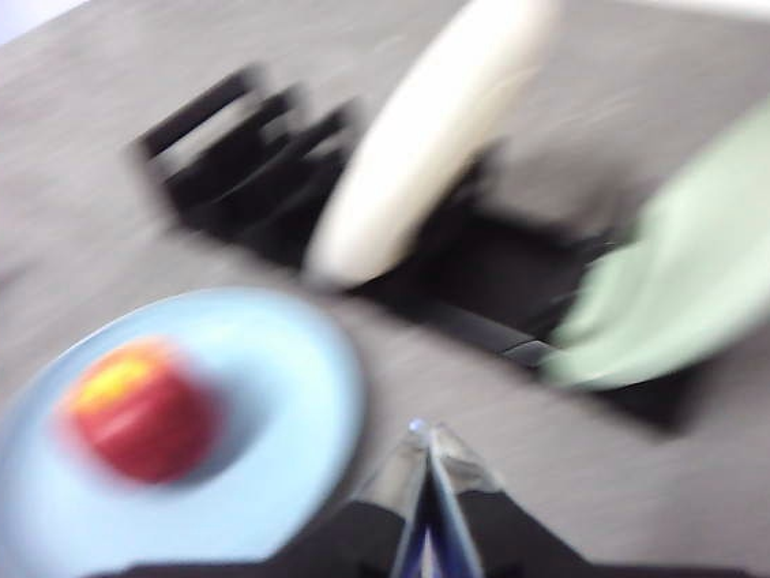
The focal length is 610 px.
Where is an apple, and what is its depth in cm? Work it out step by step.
Pixel: (138, 409)
Edges: (98, 359), (189, 470)
Apparent span = sqrt((189 - 98)^2 + (470 - 359)^2) = 144 px
Physical span ≈ 7.3 cm
Distance = focal length * physical span / apparent span = 610 * 7.3 / 144 = 30.9 cm
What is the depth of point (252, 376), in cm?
38.5
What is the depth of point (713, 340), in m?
0.24
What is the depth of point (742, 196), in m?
0.35
